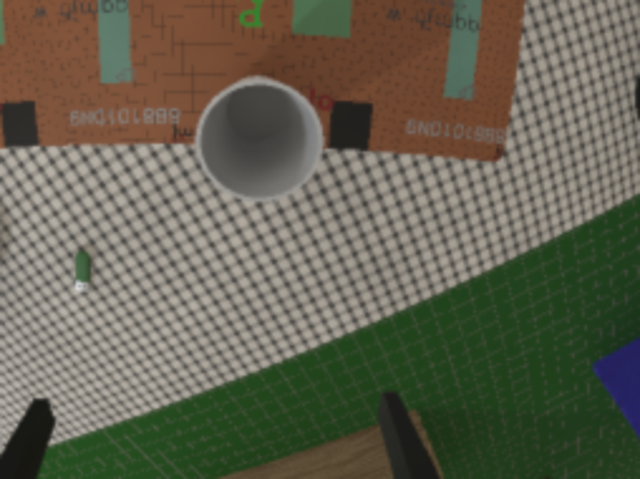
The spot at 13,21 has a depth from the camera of 13.6 inches.
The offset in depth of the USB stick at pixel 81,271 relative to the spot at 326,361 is -37.4 inches.
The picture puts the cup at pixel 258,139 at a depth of 16.5 inches.
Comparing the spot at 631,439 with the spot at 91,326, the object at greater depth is the spot at 631,439.
